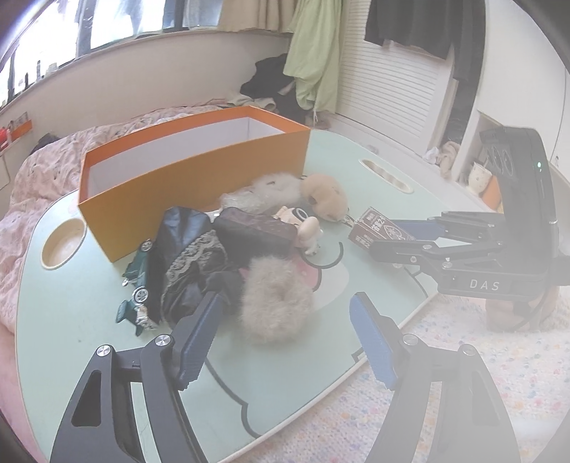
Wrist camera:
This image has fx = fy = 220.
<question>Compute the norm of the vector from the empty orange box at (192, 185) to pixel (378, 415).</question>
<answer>21.4 cm</answer>
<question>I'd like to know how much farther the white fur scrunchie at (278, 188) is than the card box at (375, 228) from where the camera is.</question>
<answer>3.1 cm</answer>
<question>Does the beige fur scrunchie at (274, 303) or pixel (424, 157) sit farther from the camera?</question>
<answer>pixel (424, 157)</answer>
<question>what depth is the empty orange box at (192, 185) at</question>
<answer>16.4 cm</answer>
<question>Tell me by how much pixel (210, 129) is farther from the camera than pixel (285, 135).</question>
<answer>5.8 cm</answer>
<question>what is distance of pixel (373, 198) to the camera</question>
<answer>25.9 cm</answer>
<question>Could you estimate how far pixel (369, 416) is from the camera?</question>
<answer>9.2 cm</answer>
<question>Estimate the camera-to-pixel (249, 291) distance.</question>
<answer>11.9 cm</answer>
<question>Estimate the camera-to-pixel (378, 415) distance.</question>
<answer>9.2 cm</answer>
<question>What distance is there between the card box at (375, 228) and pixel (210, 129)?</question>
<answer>23.4 cm</answer>
